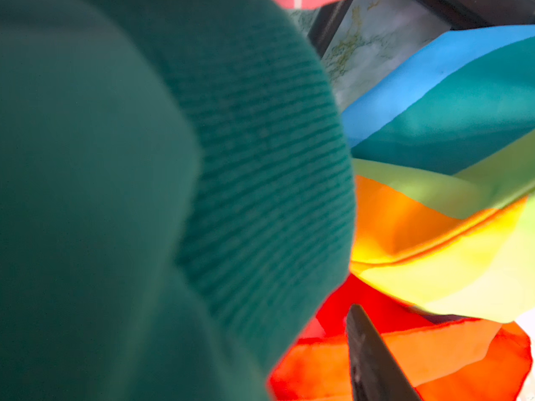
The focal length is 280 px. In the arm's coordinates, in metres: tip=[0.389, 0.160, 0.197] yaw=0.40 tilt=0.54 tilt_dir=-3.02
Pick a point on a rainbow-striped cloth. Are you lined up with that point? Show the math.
Rainbow-striped cloth: at (480, 133)
Spot straight below the gripper: (398, 160)
Offset right in the image ≈ 0.046 m
Offset up in the image ≈ 0.052 m
Image right, in the arm's axes = (cos(yaw), sin(yaw)) = (cos(0.40), sin(0.40)) = (0.921, 0.389)
Image up, in the arm's axes = (-sin(yaw), cos(yaw)) = (-0.389, 0.921)
Move = offset right × image right + offset up × image up = 0.046 × (0.921, 0.389) + 0.052 × (-0.389, 0.921) = (0.022, 0.066) m
New position = tip + move = (0.389, 0.160) + (0.022, 0.066) = (0.411, 0.226) m
Distance to move = √(0.022² + 0.066²) = 0.070 m
Lined up (within 0.02 m)? 0.070 ≥ 0.02, so no
